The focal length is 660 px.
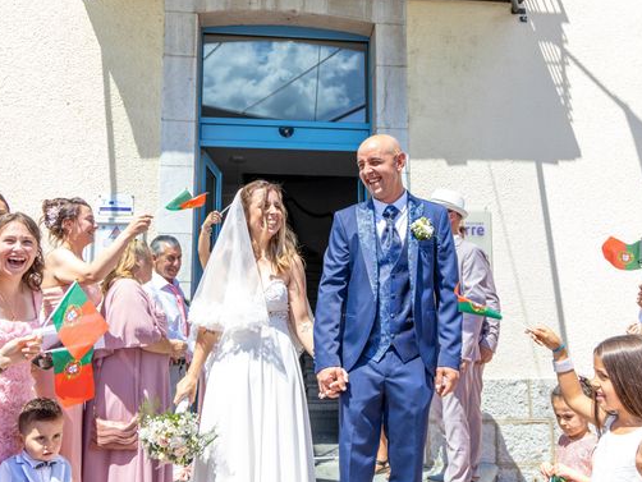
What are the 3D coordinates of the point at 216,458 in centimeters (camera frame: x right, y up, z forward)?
(-51, -106, 320)

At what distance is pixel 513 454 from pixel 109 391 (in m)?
3.79

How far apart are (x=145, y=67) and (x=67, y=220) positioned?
9.00 feet

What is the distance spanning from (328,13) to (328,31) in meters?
0.34

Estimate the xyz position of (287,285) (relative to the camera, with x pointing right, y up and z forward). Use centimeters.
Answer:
(-18, -24, 358)

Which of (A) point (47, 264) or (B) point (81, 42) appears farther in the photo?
(B) point (81, 42)

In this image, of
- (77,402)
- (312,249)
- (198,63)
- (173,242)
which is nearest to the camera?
(77,402)

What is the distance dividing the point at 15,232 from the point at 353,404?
5.95ft

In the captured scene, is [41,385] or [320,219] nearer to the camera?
[41,385]

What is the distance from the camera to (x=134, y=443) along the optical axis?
4.01 metres

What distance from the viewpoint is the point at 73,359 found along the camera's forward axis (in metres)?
3.06

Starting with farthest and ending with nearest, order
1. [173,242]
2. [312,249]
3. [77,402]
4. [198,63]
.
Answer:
[312,249]
[198,63]
[173,242]
[77,402]

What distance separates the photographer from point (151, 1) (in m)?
6.39

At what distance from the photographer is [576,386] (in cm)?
296

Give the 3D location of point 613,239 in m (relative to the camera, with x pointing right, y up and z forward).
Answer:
(1.98, 0.01, 4.49)

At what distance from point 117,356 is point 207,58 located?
145 inches

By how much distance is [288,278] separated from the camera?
358 cm

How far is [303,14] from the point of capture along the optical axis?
6576 millimetres

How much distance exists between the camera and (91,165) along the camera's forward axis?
612 cm

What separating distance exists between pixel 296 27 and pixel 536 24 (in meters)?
2.43

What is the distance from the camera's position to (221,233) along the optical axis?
3.57 m

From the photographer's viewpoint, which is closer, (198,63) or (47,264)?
(47,264)

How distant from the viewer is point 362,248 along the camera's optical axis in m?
3.32
